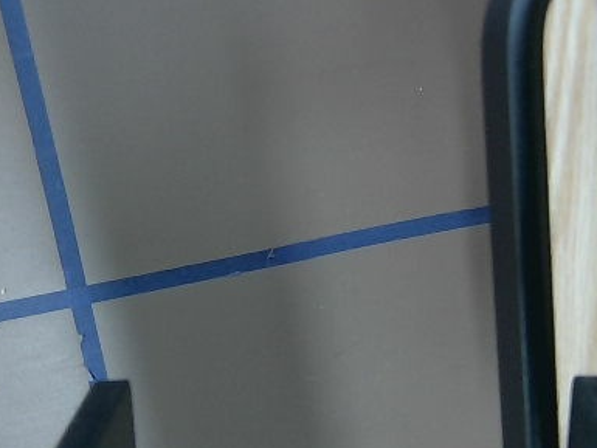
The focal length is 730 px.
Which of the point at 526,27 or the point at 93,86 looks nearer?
the point at 526,27

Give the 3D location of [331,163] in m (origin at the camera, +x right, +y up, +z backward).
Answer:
(0.017, 0.031, -0.376)

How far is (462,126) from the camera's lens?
383 millimetres

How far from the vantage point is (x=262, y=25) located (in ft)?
1.16

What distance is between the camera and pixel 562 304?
19.9cm

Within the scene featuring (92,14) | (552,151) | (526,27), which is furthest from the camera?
(92,14)

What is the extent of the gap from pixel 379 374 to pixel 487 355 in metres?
0.07

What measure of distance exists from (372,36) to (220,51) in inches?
3.02

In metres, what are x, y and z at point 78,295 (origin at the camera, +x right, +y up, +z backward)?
(-0.112, -0.036, -0.369)

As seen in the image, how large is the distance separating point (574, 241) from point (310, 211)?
0.20 meters

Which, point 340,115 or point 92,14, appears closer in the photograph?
point 92,14

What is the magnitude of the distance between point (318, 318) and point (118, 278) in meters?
0.11

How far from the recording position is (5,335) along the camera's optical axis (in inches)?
14.45

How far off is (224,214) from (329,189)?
5.6 centimetres

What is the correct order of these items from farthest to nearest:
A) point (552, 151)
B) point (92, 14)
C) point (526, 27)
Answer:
point (92, 14) > point (552, 151) > point (526, 27)

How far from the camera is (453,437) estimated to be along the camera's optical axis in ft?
1.40

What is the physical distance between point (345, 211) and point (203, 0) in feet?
0.42

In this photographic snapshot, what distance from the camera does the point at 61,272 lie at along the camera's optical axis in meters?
0.36

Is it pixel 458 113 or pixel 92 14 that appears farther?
pixel 458 113

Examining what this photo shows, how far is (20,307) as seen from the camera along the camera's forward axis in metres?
0.36

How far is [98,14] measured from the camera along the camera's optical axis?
1.117 feet

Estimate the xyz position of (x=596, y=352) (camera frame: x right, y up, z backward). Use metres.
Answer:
(0.075, -0.033, -0.184)

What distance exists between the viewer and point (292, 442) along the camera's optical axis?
1.340 ft
